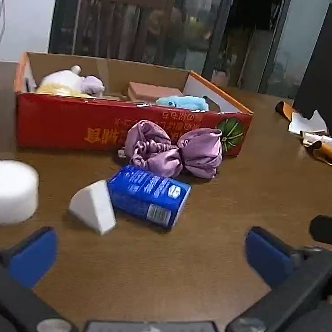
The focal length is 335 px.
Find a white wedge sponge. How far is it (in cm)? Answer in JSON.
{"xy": [93, 205], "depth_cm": 28.3}
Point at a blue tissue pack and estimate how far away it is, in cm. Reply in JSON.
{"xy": [149, 196], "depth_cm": 30.7}
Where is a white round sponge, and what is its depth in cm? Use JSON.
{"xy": [4, 192], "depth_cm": 25.6}
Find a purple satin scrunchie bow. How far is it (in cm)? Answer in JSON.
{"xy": [177, 152], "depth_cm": 38.8}
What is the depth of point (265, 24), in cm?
255.6
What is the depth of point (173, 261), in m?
0.27
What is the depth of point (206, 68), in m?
2.38
